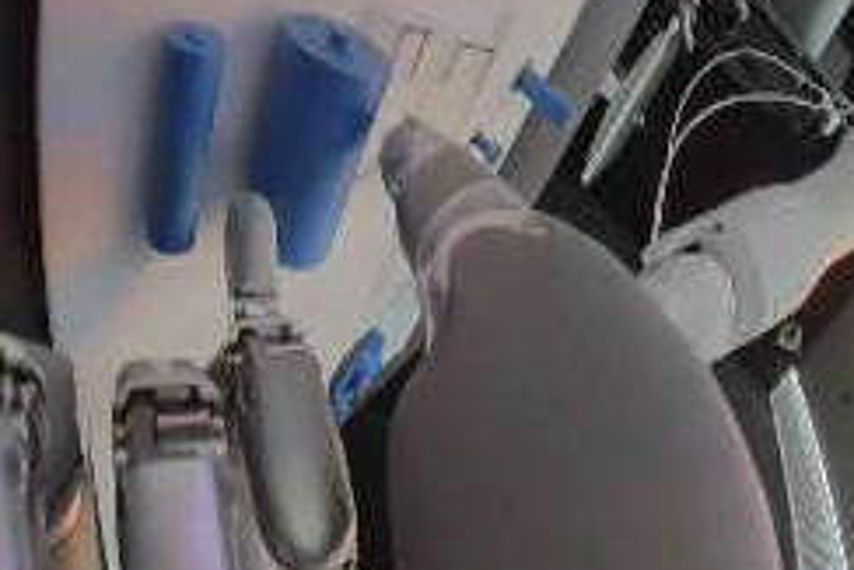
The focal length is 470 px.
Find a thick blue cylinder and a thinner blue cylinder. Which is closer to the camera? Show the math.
Thick blue cylinder: at (323, 124), depth ≈ 12.3 cm
Thinner blue cylinder: at (180, 131), depth ≈ 10.1 cm
Depths: 10.1 < 12.3
Answer: thinner blue cylinder
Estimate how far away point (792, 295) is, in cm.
34.8
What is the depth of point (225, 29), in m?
0.111
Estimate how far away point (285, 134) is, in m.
0.127
